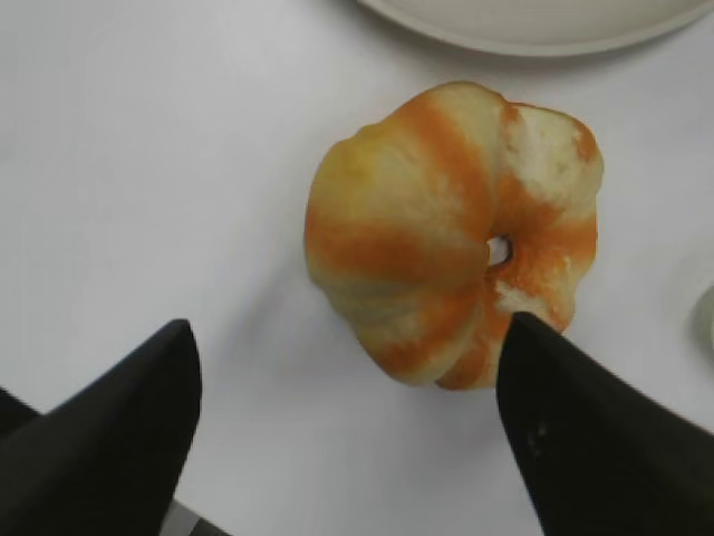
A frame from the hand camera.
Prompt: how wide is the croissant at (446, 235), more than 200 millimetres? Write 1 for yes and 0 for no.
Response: 0

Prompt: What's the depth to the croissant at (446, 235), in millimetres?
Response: The depth is 132 millimetres.

